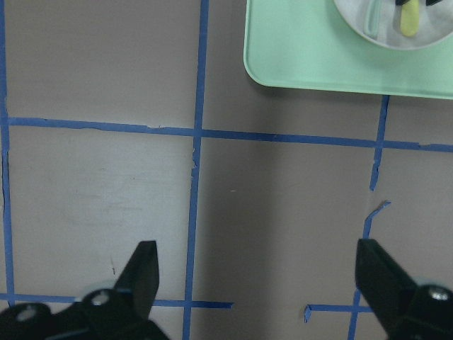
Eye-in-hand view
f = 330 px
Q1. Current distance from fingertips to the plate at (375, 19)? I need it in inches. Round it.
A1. around 14 in

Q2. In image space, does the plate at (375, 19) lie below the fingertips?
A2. no

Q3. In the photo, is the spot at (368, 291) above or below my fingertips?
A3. below

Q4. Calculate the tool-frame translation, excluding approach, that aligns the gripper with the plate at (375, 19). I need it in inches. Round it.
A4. right: 6 in, then up: 7 in

